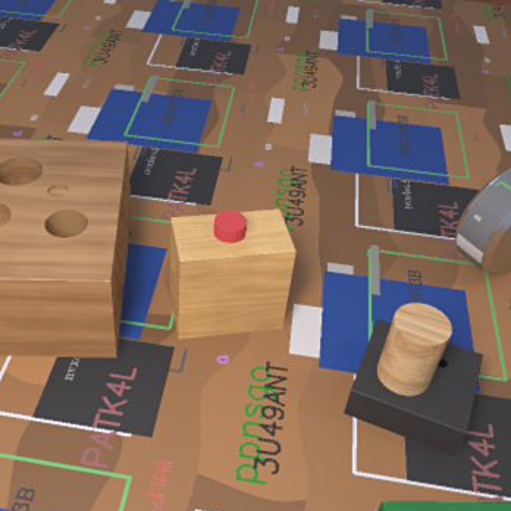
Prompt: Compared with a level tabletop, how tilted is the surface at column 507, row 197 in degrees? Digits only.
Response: 37

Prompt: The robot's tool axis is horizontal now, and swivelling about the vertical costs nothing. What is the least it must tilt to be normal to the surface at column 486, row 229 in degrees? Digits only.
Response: 16

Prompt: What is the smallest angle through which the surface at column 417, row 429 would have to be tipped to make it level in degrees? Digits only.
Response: 90

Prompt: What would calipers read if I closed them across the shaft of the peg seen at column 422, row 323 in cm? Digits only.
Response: 3

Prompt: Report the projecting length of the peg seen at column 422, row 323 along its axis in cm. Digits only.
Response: 5

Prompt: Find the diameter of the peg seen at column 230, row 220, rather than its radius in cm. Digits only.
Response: 2

